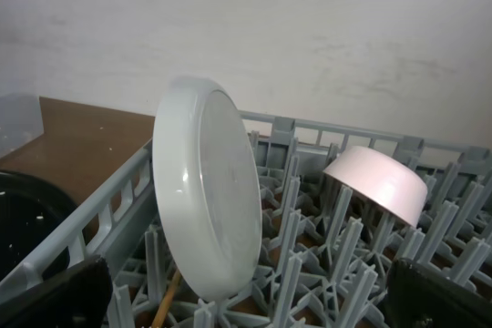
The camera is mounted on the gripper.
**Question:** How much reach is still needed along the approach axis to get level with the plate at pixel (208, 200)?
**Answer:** ~3.3 inches

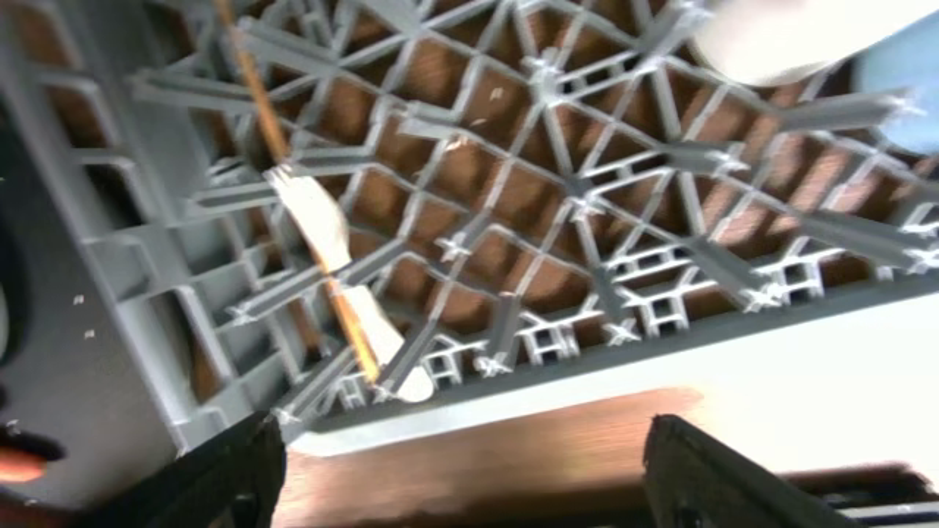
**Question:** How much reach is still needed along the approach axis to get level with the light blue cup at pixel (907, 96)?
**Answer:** ~3.7 inches

